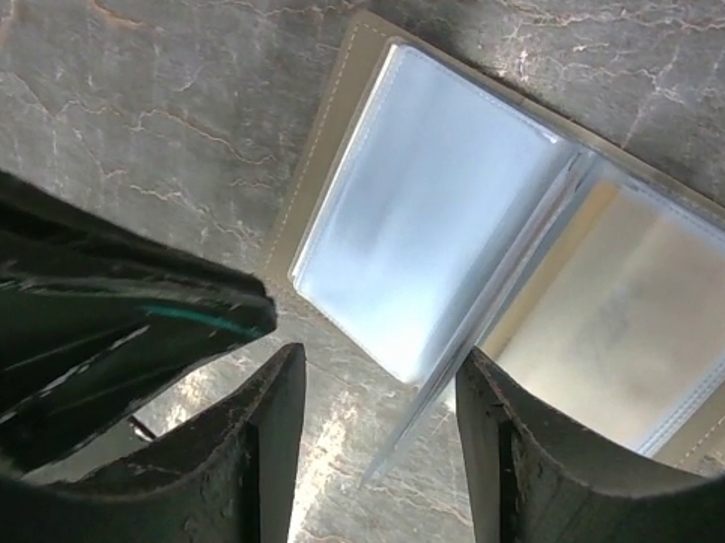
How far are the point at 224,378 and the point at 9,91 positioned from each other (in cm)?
17.6

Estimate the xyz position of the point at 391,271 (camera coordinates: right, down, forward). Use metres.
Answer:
(0.010, 0.000, 0.199)

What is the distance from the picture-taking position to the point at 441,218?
0.18m

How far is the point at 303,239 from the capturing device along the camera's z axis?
0.743ft

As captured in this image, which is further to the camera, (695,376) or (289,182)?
(289,182)

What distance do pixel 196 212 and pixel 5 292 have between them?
0.396 ft

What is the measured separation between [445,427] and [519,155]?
10.4 centimetres

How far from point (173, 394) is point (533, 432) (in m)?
0.24

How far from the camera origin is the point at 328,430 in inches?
9.65

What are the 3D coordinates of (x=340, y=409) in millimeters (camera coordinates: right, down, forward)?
(-9, 56, 239)

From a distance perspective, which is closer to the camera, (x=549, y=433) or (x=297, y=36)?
(x=549, y=433)

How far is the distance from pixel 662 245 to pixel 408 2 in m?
0.11

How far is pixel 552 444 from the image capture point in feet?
0.27

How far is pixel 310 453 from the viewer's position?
0.830ft

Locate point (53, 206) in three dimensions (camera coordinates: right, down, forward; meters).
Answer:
(-0.079, -0.017, 0.154)

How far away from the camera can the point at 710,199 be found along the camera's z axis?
15.7cm

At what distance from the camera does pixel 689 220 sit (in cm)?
15.4

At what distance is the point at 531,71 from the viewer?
17.2 cm

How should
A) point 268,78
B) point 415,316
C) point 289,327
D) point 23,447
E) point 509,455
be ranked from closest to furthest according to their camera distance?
point 509,455, point 23,447, point 415,316, point 268,78, point 289,327

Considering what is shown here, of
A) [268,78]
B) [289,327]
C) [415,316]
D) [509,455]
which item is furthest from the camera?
[289,327]

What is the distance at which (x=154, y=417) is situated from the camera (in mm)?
301

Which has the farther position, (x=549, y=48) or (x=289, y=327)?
(x=289, y=327)

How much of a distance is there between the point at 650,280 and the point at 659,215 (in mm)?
18
